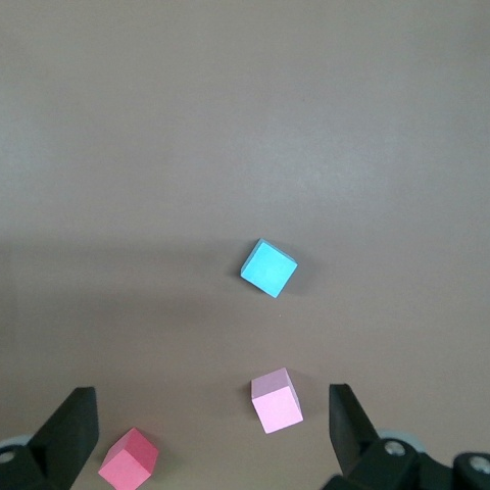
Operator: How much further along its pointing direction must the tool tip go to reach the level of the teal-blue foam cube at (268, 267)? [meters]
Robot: 0.400
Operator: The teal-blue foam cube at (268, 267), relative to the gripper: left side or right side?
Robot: right
